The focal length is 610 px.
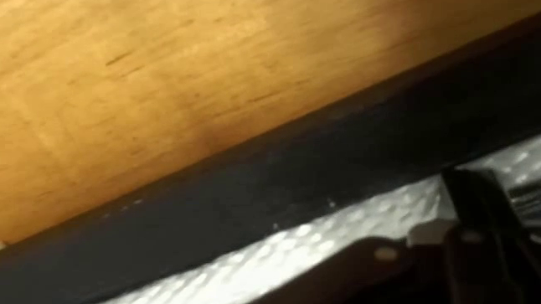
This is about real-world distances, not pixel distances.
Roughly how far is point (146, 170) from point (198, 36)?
0.063 meters

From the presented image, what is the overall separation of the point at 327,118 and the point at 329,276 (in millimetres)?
65

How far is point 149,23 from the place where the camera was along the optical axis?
0.227 m

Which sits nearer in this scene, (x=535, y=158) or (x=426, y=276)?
(x=426, y=276)

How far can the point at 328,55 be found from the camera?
0.217 meters

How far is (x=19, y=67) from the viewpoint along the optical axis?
0.813ft

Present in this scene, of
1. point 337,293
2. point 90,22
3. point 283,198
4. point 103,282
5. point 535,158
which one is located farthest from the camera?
point 90,22

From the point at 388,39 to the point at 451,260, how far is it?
4.39 inches

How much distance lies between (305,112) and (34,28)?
0.102m

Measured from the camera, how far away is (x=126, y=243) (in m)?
0.198

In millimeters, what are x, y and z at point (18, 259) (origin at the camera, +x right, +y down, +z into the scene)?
(-80, 35, 214)

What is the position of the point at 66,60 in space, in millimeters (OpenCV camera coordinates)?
(-74, -34, 242)

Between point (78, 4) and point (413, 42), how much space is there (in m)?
0.119

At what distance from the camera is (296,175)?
17.4 cm

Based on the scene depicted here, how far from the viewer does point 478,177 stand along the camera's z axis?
15.5 cm

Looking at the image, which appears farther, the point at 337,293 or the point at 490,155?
the point at 490,155

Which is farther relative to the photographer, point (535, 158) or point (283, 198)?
point (283, 198)

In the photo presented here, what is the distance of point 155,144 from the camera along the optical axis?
0.250 metres

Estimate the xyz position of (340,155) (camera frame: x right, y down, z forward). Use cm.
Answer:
(1.9, 0.1, 16.8)

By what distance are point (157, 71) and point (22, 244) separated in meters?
0.075

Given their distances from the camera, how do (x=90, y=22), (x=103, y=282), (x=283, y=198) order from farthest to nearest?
1. (x=90, y=22)
2. (x=103, y=282)
3. (x=283, y=198)

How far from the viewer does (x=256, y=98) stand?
23.1cm

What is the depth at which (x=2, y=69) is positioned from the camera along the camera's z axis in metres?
0.250
